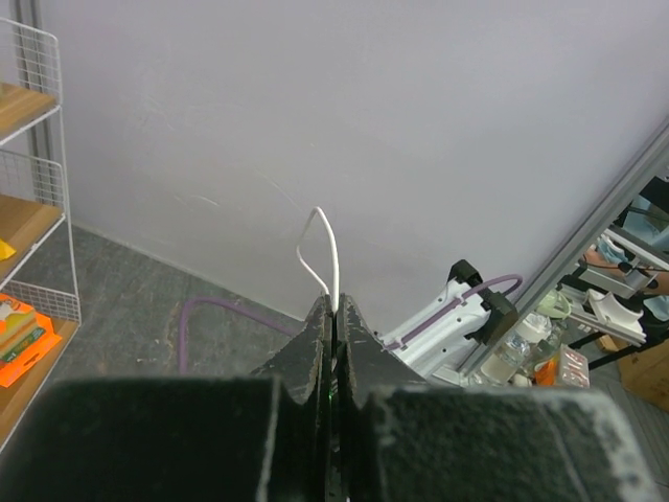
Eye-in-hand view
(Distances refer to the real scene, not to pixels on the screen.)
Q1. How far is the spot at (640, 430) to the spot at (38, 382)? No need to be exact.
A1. 2715 mm

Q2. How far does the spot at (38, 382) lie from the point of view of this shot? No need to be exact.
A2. 611 mm

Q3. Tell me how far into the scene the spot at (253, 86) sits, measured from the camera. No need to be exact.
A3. 692 mm

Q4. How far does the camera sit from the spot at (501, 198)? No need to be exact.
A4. 709 mm

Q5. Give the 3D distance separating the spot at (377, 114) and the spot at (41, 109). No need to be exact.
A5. 460 mm

